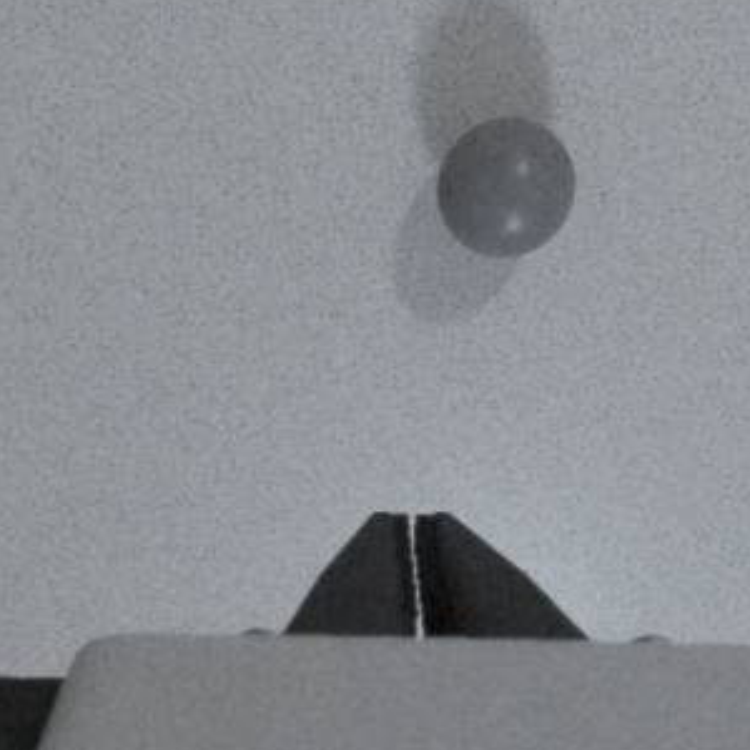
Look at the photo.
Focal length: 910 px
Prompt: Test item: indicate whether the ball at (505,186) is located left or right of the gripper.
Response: right

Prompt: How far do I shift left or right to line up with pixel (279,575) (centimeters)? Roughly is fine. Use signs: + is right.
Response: -4

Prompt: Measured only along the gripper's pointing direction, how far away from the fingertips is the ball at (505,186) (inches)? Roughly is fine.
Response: 10

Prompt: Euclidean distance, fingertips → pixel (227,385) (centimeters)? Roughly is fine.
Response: 33

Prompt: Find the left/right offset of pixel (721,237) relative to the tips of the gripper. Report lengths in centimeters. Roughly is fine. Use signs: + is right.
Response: 16

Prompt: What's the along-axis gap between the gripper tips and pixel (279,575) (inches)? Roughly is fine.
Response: 12

